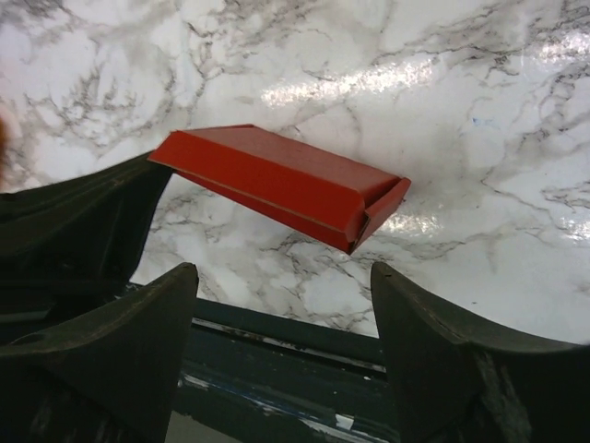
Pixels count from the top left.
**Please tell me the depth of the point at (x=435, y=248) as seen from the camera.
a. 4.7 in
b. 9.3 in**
b

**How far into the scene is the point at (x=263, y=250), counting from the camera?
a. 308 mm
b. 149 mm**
a

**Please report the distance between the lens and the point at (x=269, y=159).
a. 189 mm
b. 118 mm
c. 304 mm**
a

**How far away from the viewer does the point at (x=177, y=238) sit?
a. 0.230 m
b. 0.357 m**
b

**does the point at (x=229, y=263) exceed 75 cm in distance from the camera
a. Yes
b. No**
b

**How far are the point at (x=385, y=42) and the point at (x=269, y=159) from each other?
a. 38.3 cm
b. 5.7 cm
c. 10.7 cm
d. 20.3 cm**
c

